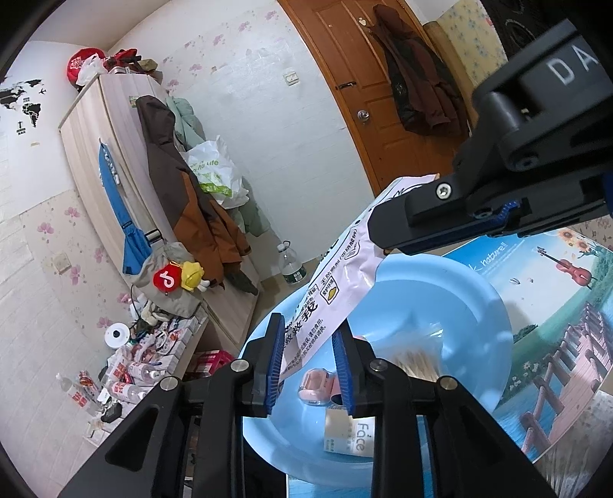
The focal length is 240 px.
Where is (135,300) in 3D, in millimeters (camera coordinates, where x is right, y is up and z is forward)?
(-886, -213, 980)

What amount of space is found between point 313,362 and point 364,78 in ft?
5.280

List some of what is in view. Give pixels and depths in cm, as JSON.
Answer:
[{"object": "snack packet", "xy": [337, 291], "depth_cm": 10.4}, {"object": "blue basin", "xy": [479, 307], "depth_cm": 16.4}]

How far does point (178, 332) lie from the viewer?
822mm

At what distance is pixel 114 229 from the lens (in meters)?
0.852

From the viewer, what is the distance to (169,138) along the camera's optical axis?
82.7cm

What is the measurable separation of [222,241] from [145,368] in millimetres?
631

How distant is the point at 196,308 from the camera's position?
0.934m

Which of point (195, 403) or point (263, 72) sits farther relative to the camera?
point (263, 72)

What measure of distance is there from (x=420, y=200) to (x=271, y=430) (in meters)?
0.189

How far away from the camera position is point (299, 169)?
4.751 ft

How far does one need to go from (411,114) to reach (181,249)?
148.1 cm

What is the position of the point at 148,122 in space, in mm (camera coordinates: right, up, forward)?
(-719, 626, 757)

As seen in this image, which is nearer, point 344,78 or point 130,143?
point 130,143

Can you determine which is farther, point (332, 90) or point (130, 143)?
point (332, 90)

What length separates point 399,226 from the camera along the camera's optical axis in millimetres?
80

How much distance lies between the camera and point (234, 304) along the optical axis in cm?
125.4

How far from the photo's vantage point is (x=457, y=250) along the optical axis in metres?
0.376
